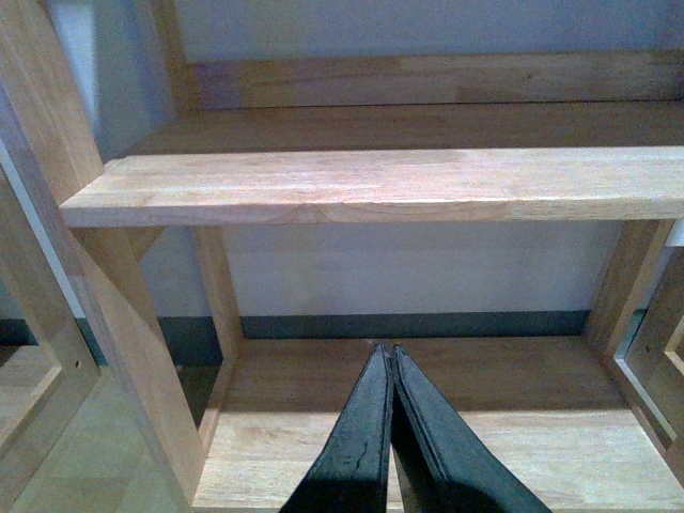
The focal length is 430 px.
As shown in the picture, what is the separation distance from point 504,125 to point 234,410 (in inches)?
21.68

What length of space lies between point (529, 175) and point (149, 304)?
368mm

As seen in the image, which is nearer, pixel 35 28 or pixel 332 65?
pixel 35 28

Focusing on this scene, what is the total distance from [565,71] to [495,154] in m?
0.238

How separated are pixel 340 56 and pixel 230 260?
35.7 cm

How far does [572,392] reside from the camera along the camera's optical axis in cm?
66.7

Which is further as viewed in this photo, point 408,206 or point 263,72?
point 263,72

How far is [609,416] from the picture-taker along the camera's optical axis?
631mm

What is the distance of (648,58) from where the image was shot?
50.6 centimetres

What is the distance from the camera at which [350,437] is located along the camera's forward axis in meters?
0.070

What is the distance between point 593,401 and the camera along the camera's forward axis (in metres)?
0.653

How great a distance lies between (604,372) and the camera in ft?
2.275

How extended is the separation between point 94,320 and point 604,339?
0.741 m

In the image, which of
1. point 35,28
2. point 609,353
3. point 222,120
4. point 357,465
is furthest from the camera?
point 609,353

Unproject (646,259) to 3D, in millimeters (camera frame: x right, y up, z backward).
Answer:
(438, 3, -608)

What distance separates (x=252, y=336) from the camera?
2.592 ft

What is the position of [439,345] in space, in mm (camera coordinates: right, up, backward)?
(174, -151, -763)

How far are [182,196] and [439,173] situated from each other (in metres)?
0.198

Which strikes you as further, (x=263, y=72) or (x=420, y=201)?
(x=263, y=72)

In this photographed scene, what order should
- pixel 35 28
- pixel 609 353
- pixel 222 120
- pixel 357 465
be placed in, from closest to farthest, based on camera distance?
1. pixel 357 465
2. pixel 35 28
3. pixel 222 120
4. pixel 609 353

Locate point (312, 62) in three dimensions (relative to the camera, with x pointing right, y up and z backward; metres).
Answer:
(-0.037, 0.243, -0.516)

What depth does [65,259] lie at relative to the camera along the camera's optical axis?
32.6 cm

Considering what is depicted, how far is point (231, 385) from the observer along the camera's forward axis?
704mm
